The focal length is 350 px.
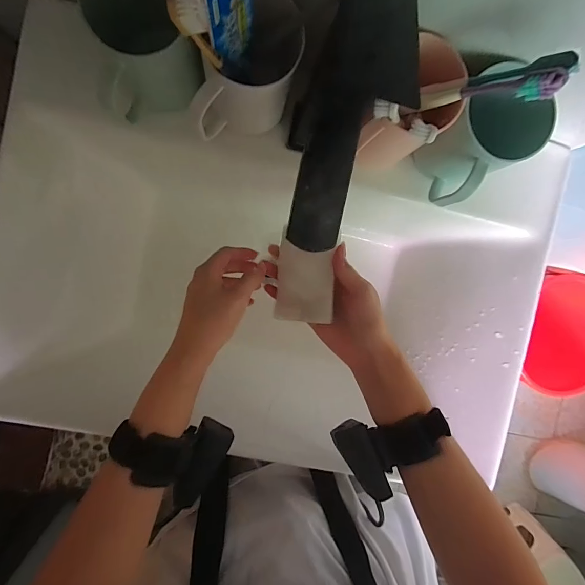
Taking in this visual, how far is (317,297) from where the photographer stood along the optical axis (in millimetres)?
358

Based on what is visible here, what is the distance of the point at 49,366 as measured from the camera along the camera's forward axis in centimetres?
43.6

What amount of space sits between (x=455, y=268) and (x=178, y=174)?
0.390m

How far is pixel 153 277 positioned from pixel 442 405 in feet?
1.443

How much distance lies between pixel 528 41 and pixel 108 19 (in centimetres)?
32.5

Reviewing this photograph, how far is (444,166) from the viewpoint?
1.201ft

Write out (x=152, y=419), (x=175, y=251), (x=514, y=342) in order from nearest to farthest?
(x=152, y=419)
(x=514, y=342)
(x=175, y=251)

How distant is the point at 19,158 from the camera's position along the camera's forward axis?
13.75 inches

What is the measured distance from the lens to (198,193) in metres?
0.501

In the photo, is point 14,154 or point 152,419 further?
point 14,154

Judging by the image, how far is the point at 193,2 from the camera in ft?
0.585

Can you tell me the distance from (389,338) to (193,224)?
33.8cm

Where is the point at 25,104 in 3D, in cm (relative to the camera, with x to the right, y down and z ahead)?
(-26.6, -18.7, 33.9)

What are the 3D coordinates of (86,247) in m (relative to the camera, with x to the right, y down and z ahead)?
(-0.269, -0.059, 0.449)

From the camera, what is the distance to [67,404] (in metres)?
0.462

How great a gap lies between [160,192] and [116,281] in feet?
0.459

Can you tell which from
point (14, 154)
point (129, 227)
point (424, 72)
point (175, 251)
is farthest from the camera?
point (175, 251)

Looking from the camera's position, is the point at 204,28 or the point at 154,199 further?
the point at 154,199

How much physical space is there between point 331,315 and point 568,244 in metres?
1.532

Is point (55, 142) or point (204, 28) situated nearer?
point (204, 28)

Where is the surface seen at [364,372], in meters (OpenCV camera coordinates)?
(0.069, 0.077, 0.350)

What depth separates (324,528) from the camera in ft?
1.221

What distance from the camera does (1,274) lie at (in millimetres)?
364
